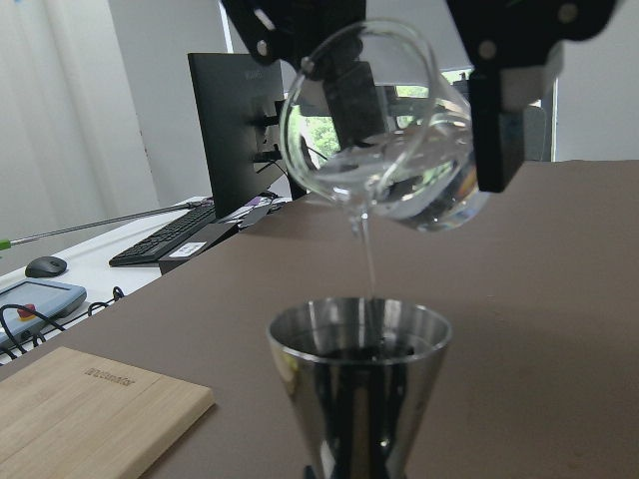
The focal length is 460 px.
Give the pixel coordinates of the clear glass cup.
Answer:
(384, 141)

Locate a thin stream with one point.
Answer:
(367, 261)

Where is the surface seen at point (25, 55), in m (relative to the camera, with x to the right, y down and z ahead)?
(-1.407, -0.893, 2.203)

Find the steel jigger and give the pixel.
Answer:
(359, 379)

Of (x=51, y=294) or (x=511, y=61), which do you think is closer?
(x=511, y=61)

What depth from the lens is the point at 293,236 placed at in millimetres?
873

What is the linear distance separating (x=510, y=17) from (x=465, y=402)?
356 millimetres

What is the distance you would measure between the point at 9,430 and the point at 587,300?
1.972ft

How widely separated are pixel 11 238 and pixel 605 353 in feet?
8.965

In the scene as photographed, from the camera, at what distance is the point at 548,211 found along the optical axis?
0.818 meters

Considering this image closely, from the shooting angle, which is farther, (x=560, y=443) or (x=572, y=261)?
(x=572, y=261)

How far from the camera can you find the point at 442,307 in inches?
21.74

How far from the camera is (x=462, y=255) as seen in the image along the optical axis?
684 mm

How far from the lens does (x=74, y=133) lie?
7.723 ft

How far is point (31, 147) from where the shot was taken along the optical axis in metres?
2.454

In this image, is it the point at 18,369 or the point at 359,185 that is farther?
the point at 18,369

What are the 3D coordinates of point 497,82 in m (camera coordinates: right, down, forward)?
(0.045, -0.041, 0.118)

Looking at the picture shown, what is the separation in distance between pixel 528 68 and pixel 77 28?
8.327 feet

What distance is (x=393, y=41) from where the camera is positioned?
0.392ft

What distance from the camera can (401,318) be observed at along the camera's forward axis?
13.0 centimetres
